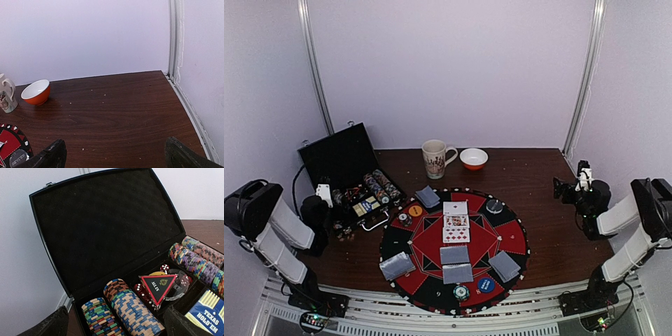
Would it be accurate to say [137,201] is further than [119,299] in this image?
Yes

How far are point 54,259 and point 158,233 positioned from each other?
8.41 inches

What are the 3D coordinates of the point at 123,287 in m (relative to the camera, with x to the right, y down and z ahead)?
(0.013, 0.047, 0.168)

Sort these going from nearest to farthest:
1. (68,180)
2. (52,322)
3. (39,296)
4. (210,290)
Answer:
(52,322) < (210,290) < (68,180) < (39,296)

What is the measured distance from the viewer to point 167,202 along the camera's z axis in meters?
0.255

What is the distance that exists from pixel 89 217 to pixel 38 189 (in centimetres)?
14.8

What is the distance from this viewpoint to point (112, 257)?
0.212 metres

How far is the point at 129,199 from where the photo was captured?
0.229 metres

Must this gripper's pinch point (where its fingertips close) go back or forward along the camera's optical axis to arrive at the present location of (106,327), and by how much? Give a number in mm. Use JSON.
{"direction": "forward", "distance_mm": 31}

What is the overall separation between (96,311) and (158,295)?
8.8 cm

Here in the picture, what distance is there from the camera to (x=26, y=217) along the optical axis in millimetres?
178

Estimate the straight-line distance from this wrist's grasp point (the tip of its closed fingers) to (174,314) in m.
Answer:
0.049

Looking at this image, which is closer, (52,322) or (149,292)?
(52,322)

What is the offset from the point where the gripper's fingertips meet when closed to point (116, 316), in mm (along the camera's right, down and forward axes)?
(1, 33, 56)

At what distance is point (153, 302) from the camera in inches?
5.92

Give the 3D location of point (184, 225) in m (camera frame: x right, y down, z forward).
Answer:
(0.245, -0.108, 0.363)

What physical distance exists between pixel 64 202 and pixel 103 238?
0.102 meters

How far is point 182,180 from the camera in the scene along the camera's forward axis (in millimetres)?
323

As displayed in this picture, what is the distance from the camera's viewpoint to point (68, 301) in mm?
266

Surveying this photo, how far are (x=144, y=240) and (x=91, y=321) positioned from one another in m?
0.177

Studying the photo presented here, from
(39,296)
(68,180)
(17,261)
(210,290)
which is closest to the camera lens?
(210,290)

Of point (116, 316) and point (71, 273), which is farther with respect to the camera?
point (71, 273)

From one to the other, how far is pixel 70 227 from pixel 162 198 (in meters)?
0.228

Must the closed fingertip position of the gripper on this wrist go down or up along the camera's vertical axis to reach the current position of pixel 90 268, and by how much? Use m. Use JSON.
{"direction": "up", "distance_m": 0.030}

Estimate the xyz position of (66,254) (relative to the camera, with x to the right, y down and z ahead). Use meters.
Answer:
(-0.082, -0.001, 0.188)

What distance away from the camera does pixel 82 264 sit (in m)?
0.196

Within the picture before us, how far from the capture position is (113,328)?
4.89 inches
